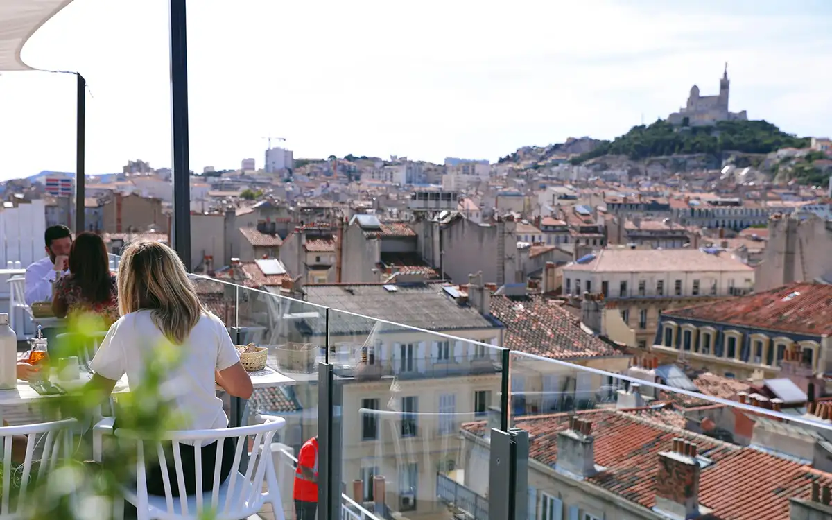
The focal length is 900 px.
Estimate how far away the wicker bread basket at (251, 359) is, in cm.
342.8
